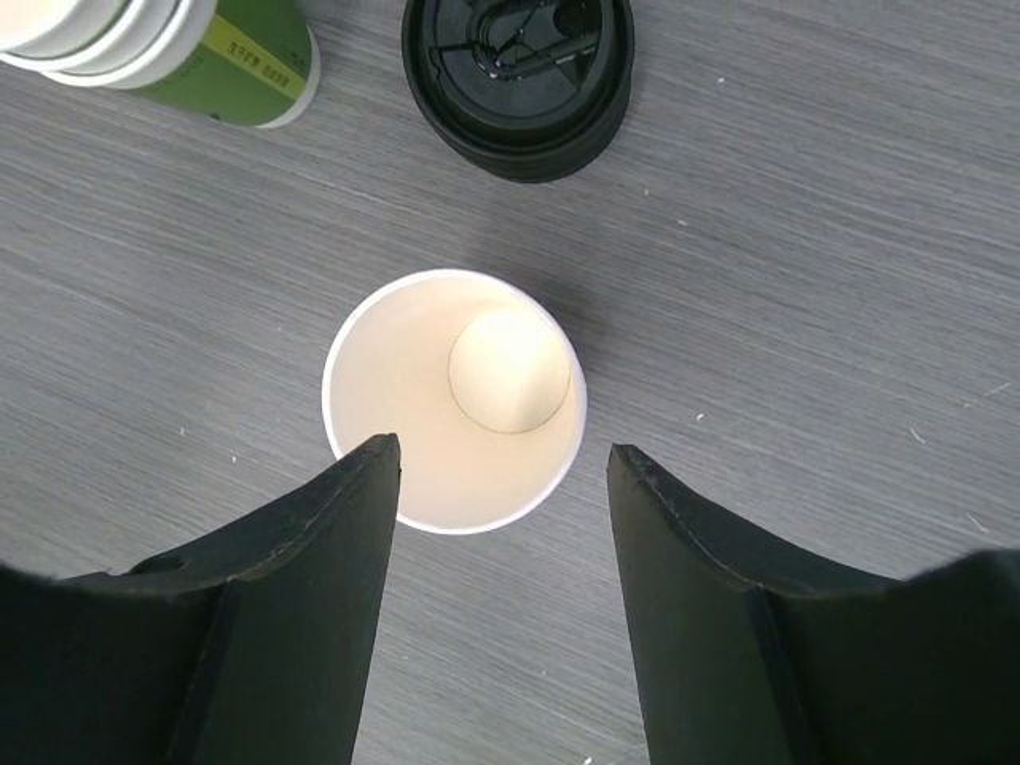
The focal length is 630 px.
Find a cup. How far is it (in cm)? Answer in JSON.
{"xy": [451, 362], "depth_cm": 30.9}
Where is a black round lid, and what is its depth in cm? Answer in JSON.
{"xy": [518, 80], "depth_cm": 22.8}
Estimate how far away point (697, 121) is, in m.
0.282
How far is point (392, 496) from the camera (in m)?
0.142
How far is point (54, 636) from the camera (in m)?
0.042
